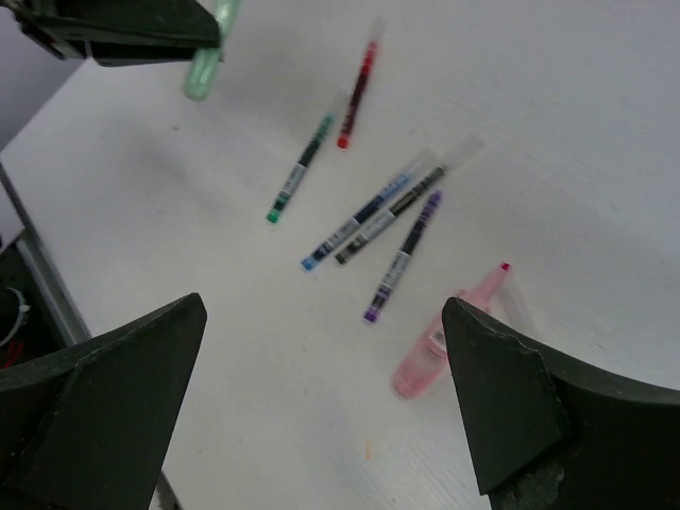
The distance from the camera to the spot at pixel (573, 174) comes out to 29.9 cm.
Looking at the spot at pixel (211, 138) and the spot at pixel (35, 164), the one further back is the spot at pixel (35, 164).
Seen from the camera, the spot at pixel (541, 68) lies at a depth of 33.4 cm.
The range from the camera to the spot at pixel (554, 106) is 32.0 cm.
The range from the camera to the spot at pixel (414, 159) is 34.9 cm.
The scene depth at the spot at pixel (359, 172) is 36.4 cm.
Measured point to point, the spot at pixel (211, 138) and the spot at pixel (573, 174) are 34.6 cm apart.
